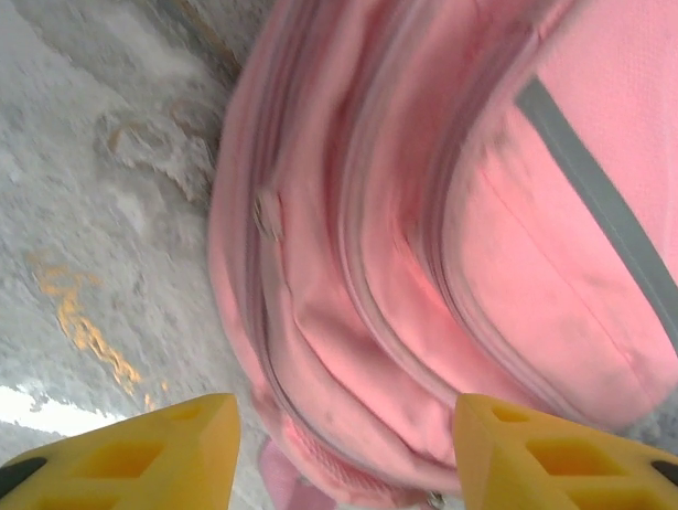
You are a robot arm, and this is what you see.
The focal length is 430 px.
Q: what is distance between pixel [282, 463] and pixel [342, 230]
1) 110 mm
2) 70 mm
3) 266 mm
4) 171 mm
A: 4
Q: Work out how far pixel [406, 277] is from pixel [178, 492].
1) 96 mm
2) 182 mm
A: 1
Q: Which is the more distant of pixel [406, 277] and pixel [135, 98]?
1) pixel [406, 277]
2) pixel [135, 98]
A: 2
Q: checking depth order, pixel [182, 220] or pixel [517, 444] nearer the camera?
1) pixel [182, 220]
2) pixel [517, 444]
A: 2
Q: Give me the range from the camera to pixel [282, 463].
1) 77 mm
2) 244 mm
3) 113 mm
4) 166 mm
A: 2
Q: Say which is more distant from the camera: pixel [178, 492] or pixel [342, 230].
1) pixel [342, 230]
2) pixel [178, 492]
A: 1
